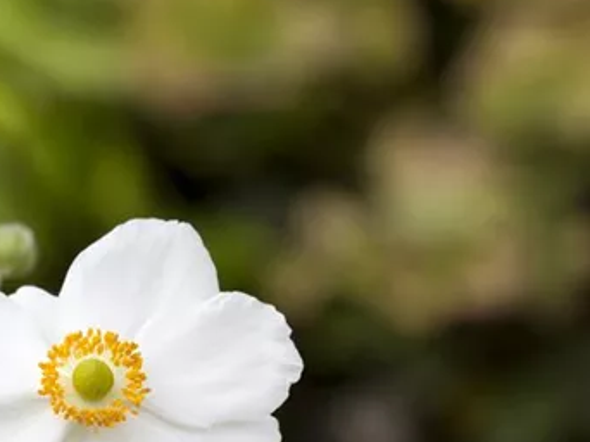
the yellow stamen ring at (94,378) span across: 18 mm
